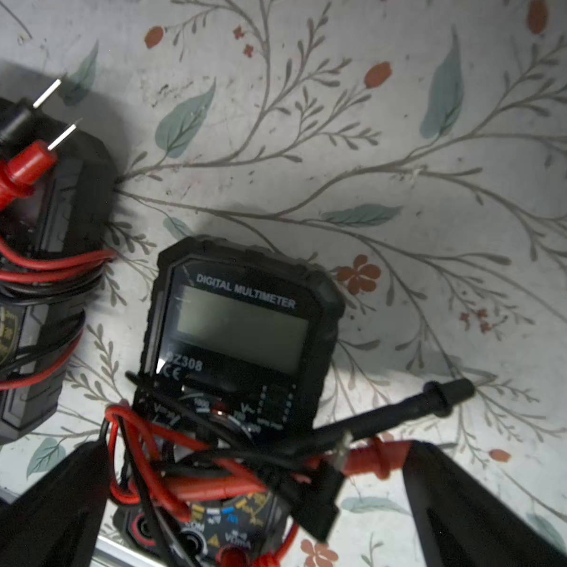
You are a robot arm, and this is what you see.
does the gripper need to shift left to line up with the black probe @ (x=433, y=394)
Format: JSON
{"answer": false}
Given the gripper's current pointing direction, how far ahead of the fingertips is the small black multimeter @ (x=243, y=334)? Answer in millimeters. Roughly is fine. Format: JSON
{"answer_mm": 28}
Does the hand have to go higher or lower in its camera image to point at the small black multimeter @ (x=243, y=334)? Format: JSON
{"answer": "up"}
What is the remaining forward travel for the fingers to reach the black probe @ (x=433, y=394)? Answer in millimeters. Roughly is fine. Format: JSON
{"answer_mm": 26}
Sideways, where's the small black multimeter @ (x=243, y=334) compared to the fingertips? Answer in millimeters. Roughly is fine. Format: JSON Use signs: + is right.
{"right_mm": -7}
